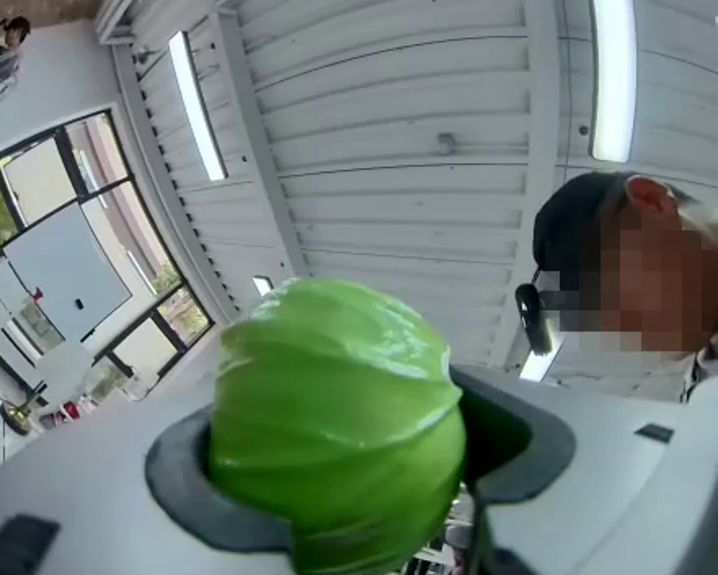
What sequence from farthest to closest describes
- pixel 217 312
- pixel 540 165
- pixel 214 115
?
pixel 217 312, pixel 214 115, pixel 540 165

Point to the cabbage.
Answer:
[338,423]

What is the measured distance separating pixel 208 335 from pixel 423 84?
4.21m

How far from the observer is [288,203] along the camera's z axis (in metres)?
1.98

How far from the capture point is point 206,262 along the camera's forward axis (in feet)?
10.38

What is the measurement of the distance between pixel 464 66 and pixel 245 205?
2.14 meters

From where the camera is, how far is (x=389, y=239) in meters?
1.85

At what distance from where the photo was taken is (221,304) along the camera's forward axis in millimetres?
3515

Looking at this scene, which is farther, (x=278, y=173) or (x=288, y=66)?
(x=278, y=173)

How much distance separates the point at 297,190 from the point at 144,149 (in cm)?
214.5

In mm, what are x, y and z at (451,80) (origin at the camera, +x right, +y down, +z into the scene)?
(510, -1099, 1013)

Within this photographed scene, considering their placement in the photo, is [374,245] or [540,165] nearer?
[540,165]

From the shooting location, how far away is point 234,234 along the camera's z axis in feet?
8.43

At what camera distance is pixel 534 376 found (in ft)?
5.70

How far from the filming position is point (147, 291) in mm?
2748

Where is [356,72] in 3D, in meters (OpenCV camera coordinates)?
(-0.011, -1.262, 1.137)

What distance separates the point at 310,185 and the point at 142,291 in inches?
110.24

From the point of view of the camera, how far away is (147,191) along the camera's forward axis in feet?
7.64
